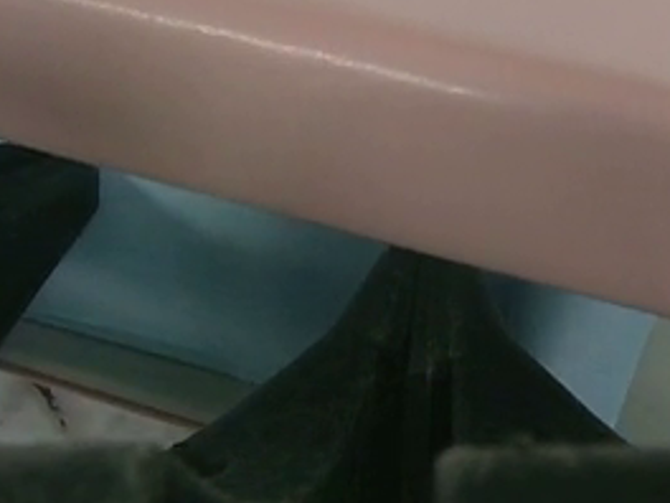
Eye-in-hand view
In this picture, how far from the camera is the spot at pixel (x=420, y=158)? Round it.
=> I'd say 7 centimeters.
Find which of the spot at pixel (x=62, y=275) and the spot at pixel (x=348, y=219) lies farther from the camera.
=> The spot at pixel (x=62, y=275).
Is the spot at pixel (x=374, y=372) at less than 4 centimeters from the camera? Reply YES or NO.
=> NO
i need the depth for the spot at pixel (x=496, y=57)
Round it.
=> Approximately 7 centimeters.
Estimate the distance from the camera to the spot at pixel (x=658, y=125). Round it.
=> Approximately 6 centimeters.
Could you estimate how far the spot at pixel (x=607, y=8) is from the camera? Round it.
=> Roughly 8 centimeters.
Straight-line distance, the spot at pixel (x=658, y=125) to the spot at pixel (x=607, y=8)? Round it.
=> It comes to 2 centimeters.
